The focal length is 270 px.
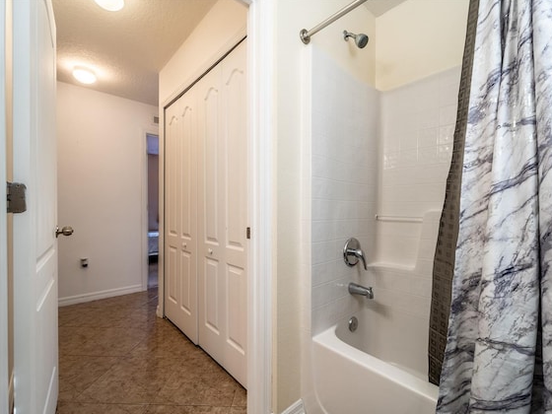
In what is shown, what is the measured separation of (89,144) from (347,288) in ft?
10.4

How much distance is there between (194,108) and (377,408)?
210 centimetres

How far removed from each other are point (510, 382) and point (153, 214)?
6202mm

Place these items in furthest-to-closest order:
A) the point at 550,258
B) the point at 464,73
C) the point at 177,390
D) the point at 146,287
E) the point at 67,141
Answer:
the point at 146,287 → the point at 67,141 → the point at 177,390 → the point at 464,73 → the point at 550,258

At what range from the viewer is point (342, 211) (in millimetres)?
1482

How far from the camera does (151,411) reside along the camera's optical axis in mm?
1426

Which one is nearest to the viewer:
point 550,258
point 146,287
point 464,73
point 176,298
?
point 550,258

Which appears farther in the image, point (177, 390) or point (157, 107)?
point (157, 107)

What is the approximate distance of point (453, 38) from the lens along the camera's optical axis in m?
1.54

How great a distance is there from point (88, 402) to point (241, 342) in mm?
846

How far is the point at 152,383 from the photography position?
1641 mm

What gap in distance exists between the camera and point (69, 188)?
9.90 feet

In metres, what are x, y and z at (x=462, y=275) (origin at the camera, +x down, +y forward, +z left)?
(0.21, 0.82, -0.58)

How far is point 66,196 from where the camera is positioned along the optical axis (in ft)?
9.86

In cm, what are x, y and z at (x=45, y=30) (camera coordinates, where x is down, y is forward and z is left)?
(-68, 108, 88)

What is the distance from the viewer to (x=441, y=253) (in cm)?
102

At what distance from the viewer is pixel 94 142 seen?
10.3 ft

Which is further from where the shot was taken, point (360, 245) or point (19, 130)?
point (360, 245)

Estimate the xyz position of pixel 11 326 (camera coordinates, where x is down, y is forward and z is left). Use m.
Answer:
(0.36, 0.86, 0.80)

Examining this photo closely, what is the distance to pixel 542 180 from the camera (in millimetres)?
651

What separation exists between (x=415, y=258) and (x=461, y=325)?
2.84 feet

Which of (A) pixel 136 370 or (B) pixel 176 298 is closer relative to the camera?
(A) pixel 136 370

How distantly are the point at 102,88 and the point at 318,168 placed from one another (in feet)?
9.85
